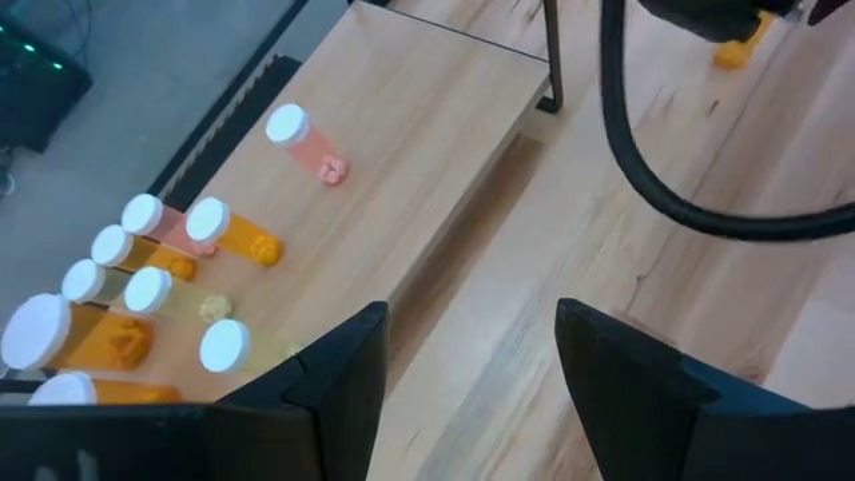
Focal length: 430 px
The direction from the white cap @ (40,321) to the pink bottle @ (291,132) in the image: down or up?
Up.
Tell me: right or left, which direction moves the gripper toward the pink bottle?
Left.
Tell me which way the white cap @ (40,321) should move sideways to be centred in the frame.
Right.
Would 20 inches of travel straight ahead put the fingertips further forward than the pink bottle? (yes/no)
Yes.
